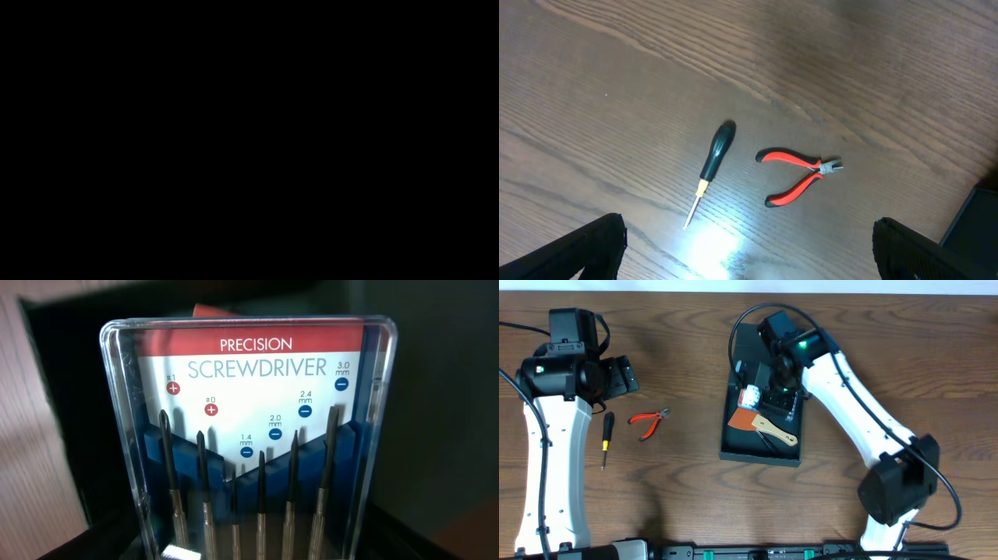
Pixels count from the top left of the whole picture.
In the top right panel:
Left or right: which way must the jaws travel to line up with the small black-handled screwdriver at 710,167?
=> Left.
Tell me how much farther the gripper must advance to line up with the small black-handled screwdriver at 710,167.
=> 21 centimeters.
